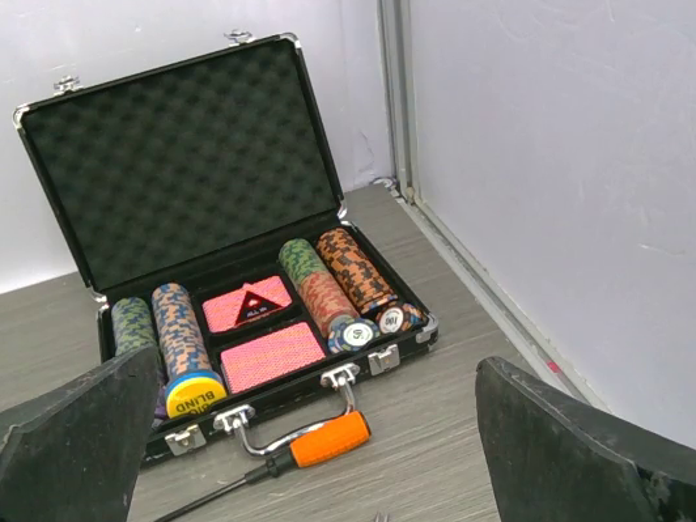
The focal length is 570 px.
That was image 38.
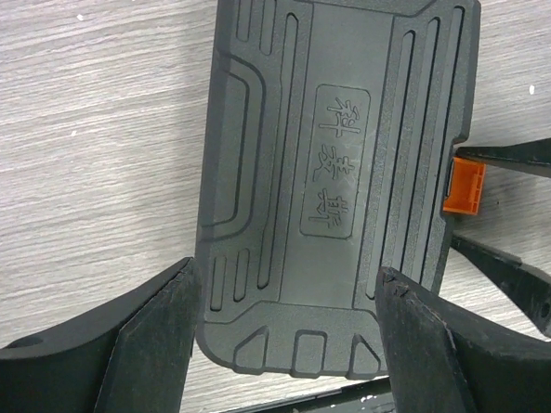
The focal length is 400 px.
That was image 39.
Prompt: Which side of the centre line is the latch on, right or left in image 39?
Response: right

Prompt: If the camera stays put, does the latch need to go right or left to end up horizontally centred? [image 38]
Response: right

